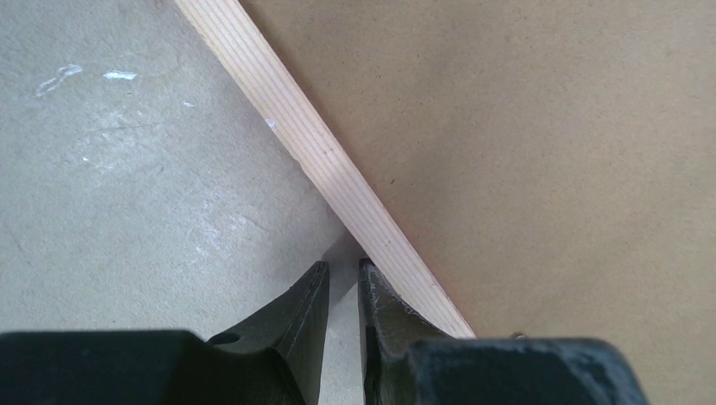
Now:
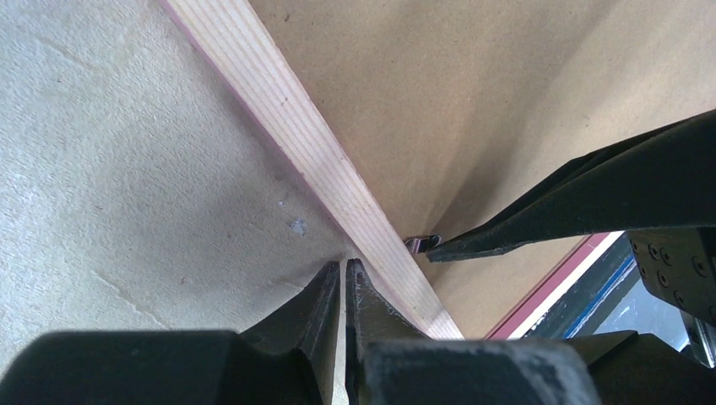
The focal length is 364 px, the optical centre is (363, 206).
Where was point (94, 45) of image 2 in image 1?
[271, 218]
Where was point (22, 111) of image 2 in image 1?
[230, 256]
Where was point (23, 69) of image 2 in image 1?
[234, 234]
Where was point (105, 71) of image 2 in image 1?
[275, 232]
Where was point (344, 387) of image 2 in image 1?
on the gripper
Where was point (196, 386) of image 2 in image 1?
on the gripper
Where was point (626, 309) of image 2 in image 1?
out of view
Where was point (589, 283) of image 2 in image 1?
out of view
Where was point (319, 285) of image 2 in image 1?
on the gripper
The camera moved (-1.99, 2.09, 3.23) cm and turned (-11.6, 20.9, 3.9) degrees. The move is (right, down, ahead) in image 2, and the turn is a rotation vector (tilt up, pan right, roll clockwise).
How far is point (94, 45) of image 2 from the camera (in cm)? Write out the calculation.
Match in image 1: (271, 218)
Lens distortion: small
Without the rotation = (271, 218) rotated by (11.6, -20.9, -3.9) degrees = (103, 151)
Parallax in y = 151 - 45 = 106 px
Pixels from centre = 151 - 206 = -55 px
Depth = (focal length · move down - pixels from centre · move ahead) / parallax = (364 · 2.09 - (-55) · 3.23) / 106 = (760.76 - (-177.65)) / 106 = 938.41 / 106 = 8.9 cm
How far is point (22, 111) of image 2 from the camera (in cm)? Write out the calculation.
Match in image 1: (230, 256)
Lens distortion: small
Without the rotation = (230, 256) rotated by (11.6, -20.9, -3.9) degrees = (52, 200)
Parallax in y = 200 - 111 = 89 px
Pixels from centre = 200 - 206 = -6 px
Depth = (focal length · move down - pixels from centre · move ahead) / parallax = (364 · 2.09 - (-6) · 3.23) / 89 = (760.76 - (-19.38)) / 89 = 780.14 / 89 = 8.8 cm
